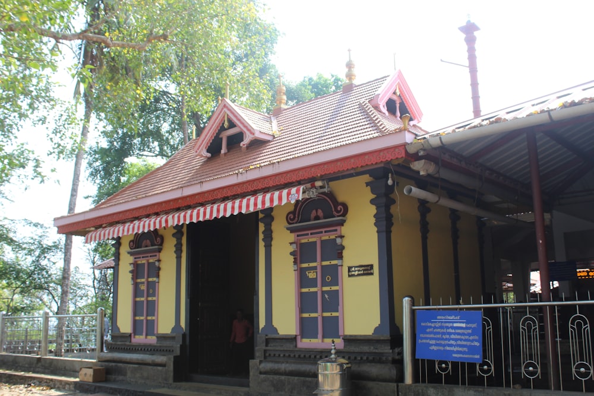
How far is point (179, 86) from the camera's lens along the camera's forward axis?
21578 millimetres

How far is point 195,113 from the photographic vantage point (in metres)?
26.5

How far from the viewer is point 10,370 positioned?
14203mm

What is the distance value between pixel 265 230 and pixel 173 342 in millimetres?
3373

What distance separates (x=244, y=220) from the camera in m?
13.1

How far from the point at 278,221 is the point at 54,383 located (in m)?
7.07

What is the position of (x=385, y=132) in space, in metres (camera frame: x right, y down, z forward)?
(1.35, -0.99, 7.99)

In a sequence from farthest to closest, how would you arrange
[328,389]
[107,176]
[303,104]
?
[107,176]
[303,104]
[328,389]

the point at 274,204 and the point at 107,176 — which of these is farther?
the point at 107,176

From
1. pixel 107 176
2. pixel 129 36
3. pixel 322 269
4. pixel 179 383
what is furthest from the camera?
pixel 107 176

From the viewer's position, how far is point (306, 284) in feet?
28.8

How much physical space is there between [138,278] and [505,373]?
7912 millimetres

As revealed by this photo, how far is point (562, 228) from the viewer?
1216cm

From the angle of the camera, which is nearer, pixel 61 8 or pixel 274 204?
pixel 274 204

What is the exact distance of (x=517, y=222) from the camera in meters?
10.5

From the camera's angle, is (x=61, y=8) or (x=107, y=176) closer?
(x=61, y=8)

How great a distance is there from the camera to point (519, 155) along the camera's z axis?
8422 mm

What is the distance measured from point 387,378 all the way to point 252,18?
16.2 meters

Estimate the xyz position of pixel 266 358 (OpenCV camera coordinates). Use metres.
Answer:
(-0.52, 2.76, 9.03)

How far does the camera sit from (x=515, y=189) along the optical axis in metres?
9.56

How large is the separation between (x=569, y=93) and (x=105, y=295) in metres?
27.8

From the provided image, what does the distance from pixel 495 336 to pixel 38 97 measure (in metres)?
13.4

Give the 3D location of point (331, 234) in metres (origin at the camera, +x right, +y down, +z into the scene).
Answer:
(0.56, 0.60, 8.54)
